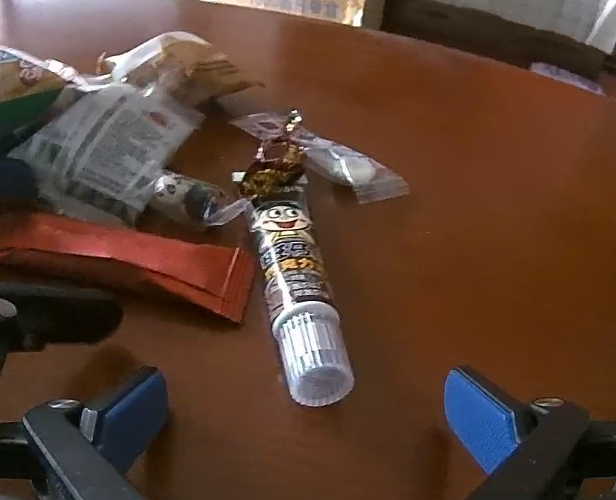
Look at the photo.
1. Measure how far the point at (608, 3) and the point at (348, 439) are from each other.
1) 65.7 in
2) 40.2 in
1
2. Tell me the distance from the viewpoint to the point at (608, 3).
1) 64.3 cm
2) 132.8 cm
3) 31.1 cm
2
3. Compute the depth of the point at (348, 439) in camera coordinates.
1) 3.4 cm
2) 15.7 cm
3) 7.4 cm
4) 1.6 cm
2
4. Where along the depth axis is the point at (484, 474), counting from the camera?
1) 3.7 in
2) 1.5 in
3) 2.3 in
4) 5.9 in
4
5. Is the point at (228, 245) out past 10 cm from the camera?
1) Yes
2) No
1
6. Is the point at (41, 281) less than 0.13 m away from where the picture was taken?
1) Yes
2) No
2
